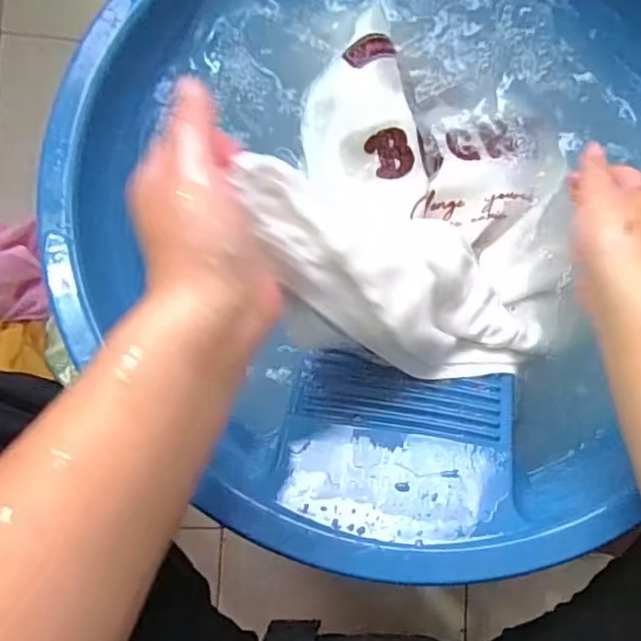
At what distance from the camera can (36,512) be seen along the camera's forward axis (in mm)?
240

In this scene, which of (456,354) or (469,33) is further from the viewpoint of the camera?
(469,33)

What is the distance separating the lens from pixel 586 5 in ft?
1.49

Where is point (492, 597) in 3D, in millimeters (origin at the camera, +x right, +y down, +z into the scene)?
(217, 351, 685)

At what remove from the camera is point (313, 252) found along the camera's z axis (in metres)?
0.32

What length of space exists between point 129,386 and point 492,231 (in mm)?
295

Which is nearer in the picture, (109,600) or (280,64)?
(109,600)

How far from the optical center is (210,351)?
0.875 ft

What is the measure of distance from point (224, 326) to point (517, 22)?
1.183 feet

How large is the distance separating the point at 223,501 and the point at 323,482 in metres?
0.06

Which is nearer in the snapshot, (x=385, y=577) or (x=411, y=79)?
(x=385, y=577)

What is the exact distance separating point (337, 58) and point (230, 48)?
0.08 meters

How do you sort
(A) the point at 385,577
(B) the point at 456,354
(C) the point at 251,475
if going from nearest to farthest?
(A) the point at 385,577 < (C) the point at 251,475 < (B) the point at 456,354

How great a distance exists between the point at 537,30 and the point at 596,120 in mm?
83

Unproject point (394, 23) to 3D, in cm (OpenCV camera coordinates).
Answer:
(6.0, -22.5, 46.9)

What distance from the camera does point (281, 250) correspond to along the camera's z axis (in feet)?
1.01

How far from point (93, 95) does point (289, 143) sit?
127mm

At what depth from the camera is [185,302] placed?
263 mm

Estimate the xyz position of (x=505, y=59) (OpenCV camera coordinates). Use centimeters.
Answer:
(14.5, -20.1, 45.6)

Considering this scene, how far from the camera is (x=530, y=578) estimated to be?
68.6cm

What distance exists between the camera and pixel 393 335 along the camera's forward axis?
0.35m

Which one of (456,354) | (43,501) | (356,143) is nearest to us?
(43,501)

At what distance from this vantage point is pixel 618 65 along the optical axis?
448 millimetres
